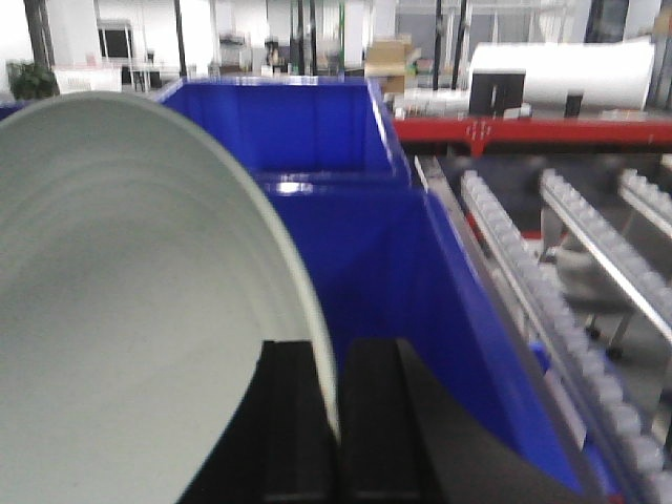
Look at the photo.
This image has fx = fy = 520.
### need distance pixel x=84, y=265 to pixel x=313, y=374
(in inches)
5.2 inches.

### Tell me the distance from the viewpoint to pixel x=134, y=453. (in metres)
0.178 metres.

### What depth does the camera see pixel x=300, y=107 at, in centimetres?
94.7 centimetres.

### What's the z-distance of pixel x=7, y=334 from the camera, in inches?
7.6 inches.

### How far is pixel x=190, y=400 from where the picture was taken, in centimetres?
17.8 centimetres.

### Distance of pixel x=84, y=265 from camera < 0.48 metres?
Yes.

